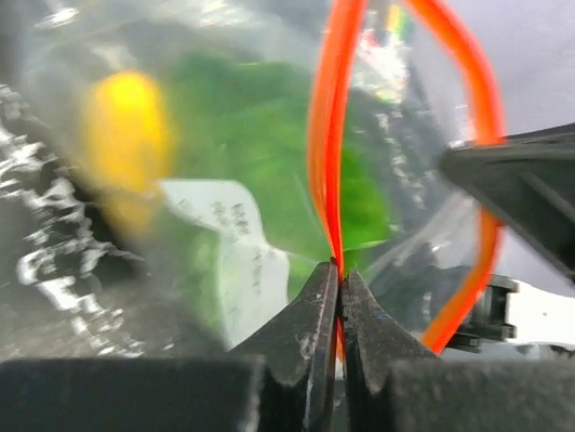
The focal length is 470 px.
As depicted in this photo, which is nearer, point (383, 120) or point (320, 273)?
point (320, 273)

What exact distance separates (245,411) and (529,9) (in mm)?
656

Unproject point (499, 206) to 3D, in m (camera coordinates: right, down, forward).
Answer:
(0.099, -0.005, 0.207)

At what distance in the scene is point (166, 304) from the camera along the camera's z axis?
0.397 m

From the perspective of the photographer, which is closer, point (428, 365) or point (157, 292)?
point (428, 365)

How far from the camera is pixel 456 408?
1.20 inches

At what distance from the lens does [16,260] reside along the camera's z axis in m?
0.335

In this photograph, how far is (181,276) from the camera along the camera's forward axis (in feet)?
1.319

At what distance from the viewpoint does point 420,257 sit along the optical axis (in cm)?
61.6

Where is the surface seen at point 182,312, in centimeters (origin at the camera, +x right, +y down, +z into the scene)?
(-8.7, 8.0, 40.5)

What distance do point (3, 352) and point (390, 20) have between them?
54.6 centimetres

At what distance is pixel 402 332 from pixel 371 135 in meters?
0.510

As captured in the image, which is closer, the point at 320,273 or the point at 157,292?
the point at 320,273

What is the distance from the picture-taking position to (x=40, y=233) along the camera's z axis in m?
0.344

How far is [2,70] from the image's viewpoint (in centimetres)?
33.8

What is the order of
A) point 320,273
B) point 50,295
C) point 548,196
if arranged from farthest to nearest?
point 50,295, point 548,196, point 320,273

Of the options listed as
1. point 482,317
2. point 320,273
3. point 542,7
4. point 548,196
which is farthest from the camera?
point 542,7

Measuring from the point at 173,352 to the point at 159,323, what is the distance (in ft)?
0.091

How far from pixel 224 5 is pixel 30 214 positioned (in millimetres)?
251

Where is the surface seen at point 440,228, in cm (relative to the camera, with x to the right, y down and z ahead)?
(22.1, 1.9, 65.5)

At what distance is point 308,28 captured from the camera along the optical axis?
51.8 centimetres

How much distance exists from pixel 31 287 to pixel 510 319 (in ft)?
1.368

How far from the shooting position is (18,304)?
1.094 ft
